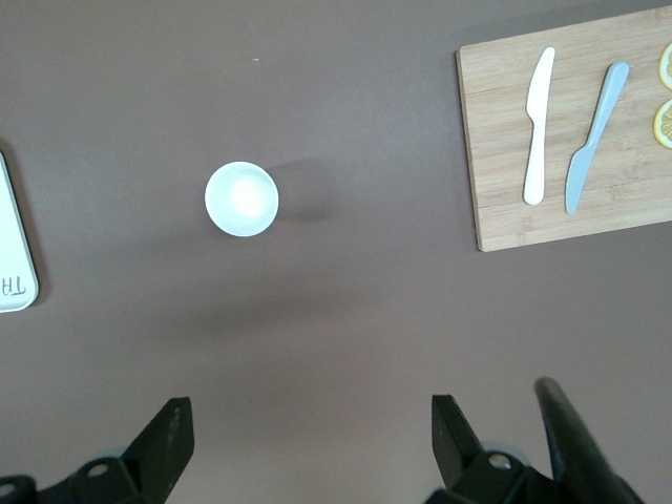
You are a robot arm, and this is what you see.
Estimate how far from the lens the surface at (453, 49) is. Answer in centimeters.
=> 46.4 cm
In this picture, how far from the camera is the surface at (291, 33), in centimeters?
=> 46.2 cm
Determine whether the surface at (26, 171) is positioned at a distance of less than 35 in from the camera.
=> yes
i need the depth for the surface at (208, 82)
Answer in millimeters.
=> 474 mm
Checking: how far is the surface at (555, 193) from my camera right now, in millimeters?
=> 479 mm
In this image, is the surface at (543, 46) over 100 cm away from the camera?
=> no
